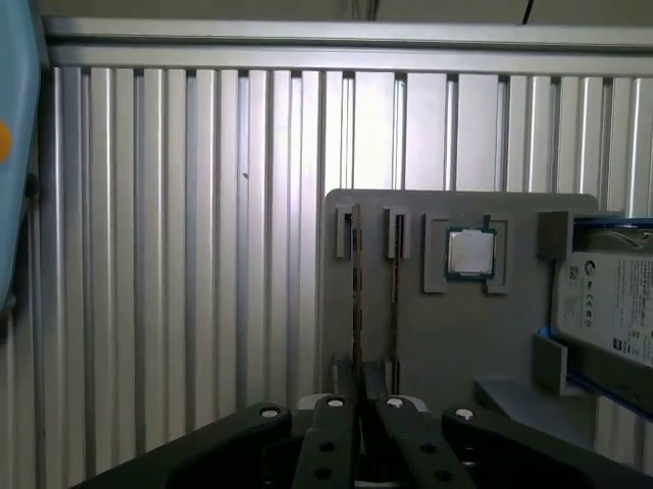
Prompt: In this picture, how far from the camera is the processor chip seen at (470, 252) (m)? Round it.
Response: The depth is 0.29 m.

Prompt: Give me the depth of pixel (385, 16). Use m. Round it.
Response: Roughly 0.31 m from the viewpoint.

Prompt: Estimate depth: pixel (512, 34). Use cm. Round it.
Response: Maybe 30 cm.

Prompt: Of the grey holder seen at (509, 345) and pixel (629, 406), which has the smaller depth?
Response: The closer one is pixel (629, 406).

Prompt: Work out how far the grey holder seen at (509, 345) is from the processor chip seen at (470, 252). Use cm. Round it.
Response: Looks like 8 cm.

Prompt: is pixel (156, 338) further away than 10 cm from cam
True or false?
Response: True

